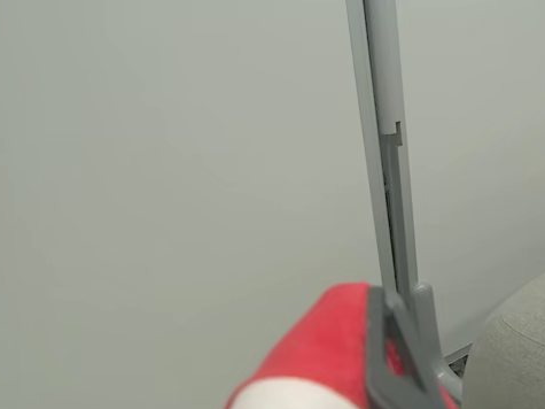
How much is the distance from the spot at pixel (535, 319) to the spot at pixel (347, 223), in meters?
about 0.306 m

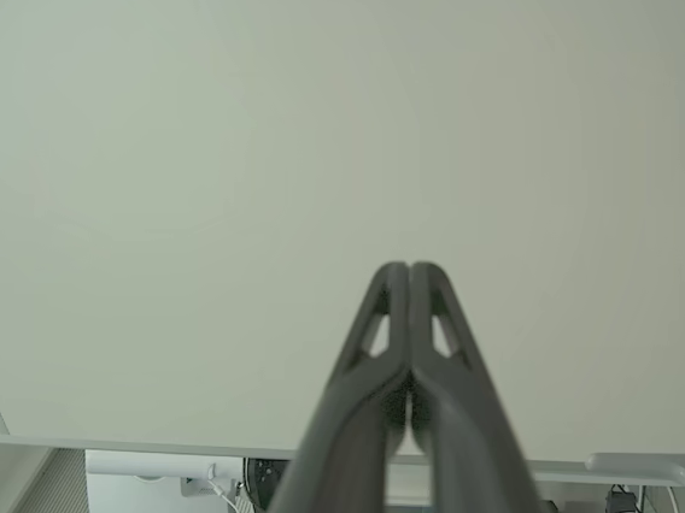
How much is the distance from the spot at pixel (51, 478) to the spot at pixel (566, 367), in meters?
about 2.698 m

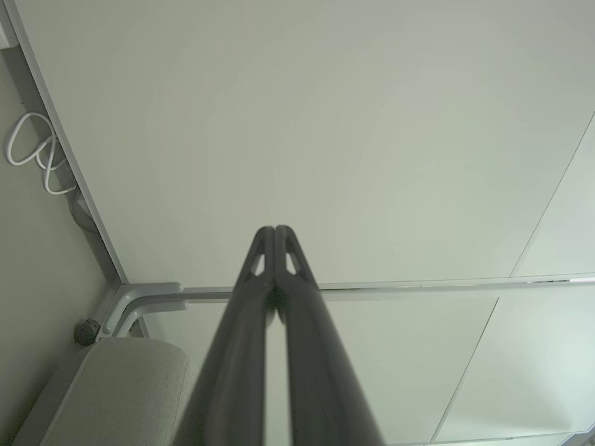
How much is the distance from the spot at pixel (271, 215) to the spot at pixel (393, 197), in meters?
about 0.313 m

